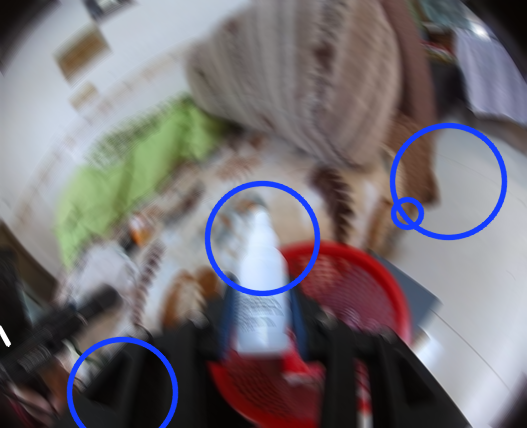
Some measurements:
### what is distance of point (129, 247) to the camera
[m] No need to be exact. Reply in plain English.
Looking through the camera, point (129, 247) is about 0.46 m away.

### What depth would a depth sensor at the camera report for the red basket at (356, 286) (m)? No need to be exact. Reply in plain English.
In camera coordinates, the red basket at (356, 286) has a depth of 0.23 m.

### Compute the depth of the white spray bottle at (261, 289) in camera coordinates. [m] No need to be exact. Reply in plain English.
The distance between the lens and the white spray bottle at (261, 289) is 0.10 m.

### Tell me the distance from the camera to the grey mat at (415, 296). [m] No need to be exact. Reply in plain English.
The distance between the camera and the grey mat at (415, 296) comes out to 0.27 m.

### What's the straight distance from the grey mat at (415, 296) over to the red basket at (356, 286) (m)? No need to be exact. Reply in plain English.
The red basket at (356, 286) lies at a distance from the grey mat at (415, 296) of about 0.17 m.

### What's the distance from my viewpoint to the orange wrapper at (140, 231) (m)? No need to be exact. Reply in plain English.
Measured from the camera, the orange wrapper at (140, 231) is 0.46 m away.

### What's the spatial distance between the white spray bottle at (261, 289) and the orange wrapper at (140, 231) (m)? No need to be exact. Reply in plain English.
A straight line from the white spray bottle at (261, 289) to the orange wrapper at (140, 231) would be 0.48 m long.

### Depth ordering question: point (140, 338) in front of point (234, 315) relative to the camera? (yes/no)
yes

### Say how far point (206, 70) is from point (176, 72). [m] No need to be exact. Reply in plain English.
The real-world distance between point (206, 70) and point (176, 72) is approximately 0.62 m.

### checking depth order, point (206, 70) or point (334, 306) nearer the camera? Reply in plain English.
Of point (206, 70) and point (334, 306), the camera is closer to point (334, 306).

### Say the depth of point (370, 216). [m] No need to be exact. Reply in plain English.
From where the picture was taken, point (370, 216) is about 0.30 m away.

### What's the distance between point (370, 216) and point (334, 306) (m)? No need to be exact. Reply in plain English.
The segment joining point (370, 216) and point (334, 306) has a length of 0.16 m.

